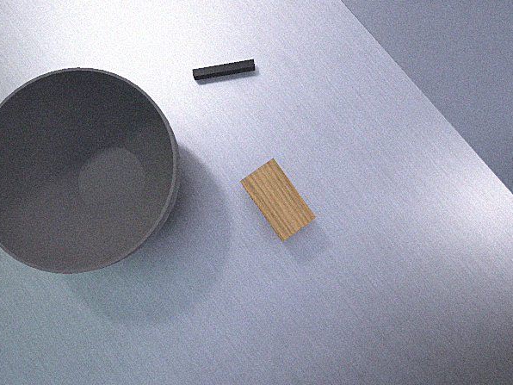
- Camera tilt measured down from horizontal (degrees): 84
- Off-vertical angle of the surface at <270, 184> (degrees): 90
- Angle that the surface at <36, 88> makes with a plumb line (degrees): 3
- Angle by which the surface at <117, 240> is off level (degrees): 48
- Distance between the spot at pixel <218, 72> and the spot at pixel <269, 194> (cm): 16.0
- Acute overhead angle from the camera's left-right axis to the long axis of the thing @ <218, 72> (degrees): 9
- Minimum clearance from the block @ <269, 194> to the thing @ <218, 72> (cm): 11.5
